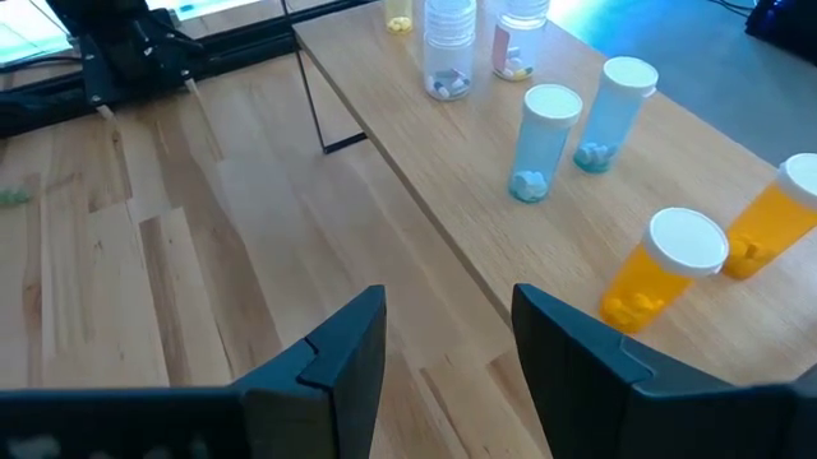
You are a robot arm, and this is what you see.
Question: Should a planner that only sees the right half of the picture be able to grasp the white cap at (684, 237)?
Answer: Yes

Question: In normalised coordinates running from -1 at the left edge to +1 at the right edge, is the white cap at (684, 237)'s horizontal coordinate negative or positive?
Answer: Positive

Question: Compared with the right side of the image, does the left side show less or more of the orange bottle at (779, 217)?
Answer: Less

